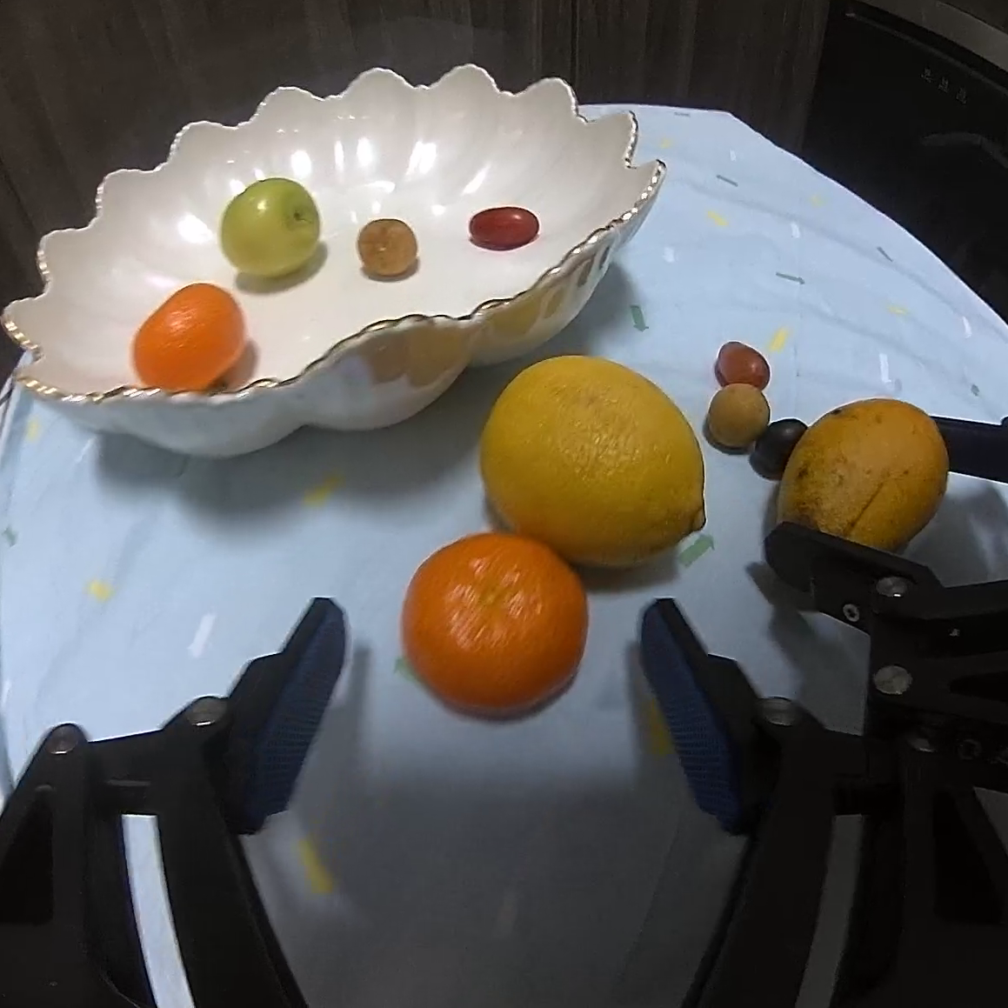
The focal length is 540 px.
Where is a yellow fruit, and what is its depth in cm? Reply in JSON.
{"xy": [588, 460], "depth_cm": 12.1}
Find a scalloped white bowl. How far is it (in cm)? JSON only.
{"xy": [351, 350], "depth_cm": 10.9}
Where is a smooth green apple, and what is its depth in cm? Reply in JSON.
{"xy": [270, 232], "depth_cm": 20.3}
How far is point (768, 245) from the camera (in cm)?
24.7
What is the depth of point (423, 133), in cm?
27.3
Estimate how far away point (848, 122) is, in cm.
50.9
